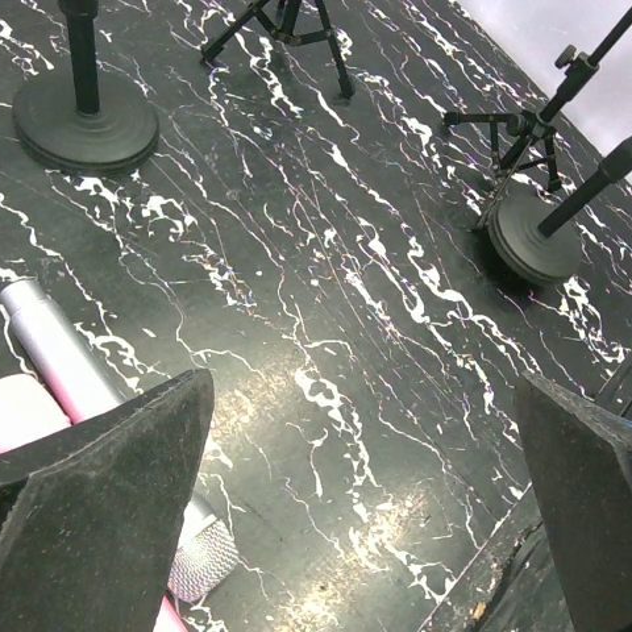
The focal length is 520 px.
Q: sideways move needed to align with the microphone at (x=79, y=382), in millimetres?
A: Roughly 181 millimetres left for the microphone at (x=79, y=382).
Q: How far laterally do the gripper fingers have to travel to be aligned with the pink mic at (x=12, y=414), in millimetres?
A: 204 millimetres left or so.
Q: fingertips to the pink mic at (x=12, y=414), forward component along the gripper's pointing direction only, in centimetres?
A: Approximately 6.4 centimetres.
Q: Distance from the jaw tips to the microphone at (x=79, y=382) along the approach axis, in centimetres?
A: 9.4 centimetres forward.
